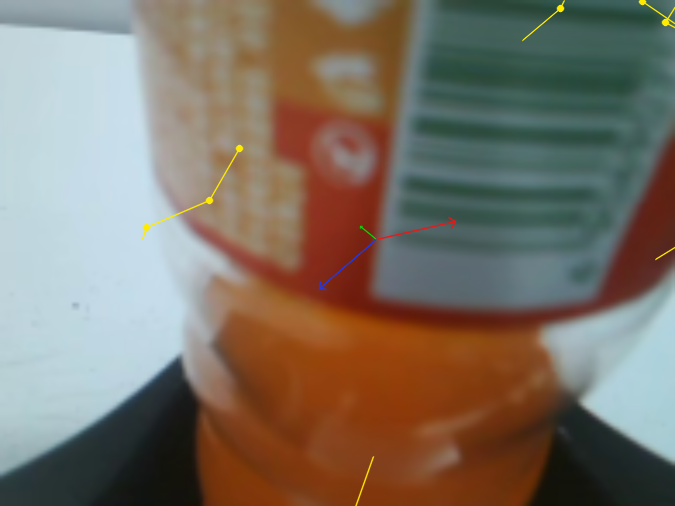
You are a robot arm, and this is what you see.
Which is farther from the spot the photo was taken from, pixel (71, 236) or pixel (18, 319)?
pixel (71, 236)
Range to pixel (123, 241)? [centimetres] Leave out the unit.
19.9
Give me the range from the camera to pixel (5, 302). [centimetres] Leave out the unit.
17.1
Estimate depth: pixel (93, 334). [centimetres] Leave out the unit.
16.2
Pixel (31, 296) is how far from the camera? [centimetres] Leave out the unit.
17.3
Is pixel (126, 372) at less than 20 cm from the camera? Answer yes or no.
Yes.
